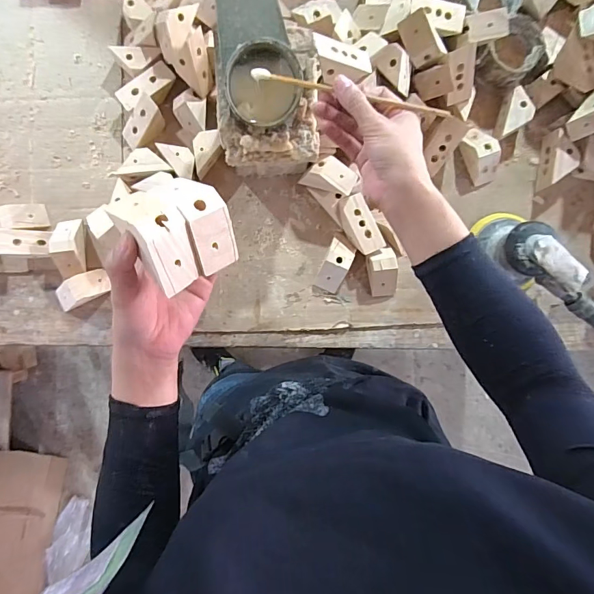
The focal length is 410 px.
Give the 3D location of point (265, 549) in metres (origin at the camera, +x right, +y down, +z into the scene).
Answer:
(-0.018, 0.135, 0.223)

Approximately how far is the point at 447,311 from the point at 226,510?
0.883ft

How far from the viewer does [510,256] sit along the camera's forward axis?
571mm

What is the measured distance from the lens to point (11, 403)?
124.4cm

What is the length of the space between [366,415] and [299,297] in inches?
9.89

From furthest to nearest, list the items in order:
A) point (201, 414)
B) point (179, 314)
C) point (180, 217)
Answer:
point (201, 414)
point (179, 314)
point (180, 217)

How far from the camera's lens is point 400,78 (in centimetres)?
54.0

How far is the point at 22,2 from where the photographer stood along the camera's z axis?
57.3 cm

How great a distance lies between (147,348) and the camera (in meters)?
0.34

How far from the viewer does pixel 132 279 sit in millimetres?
305

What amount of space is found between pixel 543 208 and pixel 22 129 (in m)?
0.79

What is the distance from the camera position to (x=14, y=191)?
1.865 feet

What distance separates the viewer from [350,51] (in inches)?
20.04

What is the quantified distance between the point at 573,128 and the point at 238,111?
0.48m

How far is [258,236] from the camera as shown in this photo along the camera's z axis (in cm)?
60.8

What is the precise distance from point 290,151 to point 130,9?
351 millimetres

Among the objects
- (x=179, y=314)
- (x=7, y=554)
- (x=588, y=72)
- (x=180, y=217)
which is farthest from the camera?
(x=7, y=554)

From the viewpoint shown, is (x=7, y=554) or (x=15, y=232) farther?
(x=7, y=554)

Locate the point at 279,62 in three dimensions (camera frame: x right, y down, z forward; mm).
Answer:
(-21, -255, 437)

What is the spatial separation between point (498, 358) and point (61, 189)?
0.61 m

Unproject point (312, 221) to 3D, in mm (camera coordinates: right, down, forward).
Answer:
(19, -114, 615)

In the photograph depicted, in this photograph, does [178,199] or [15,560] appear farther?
[15,560]

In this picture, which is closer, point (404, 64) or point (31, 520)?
point (404, 64)
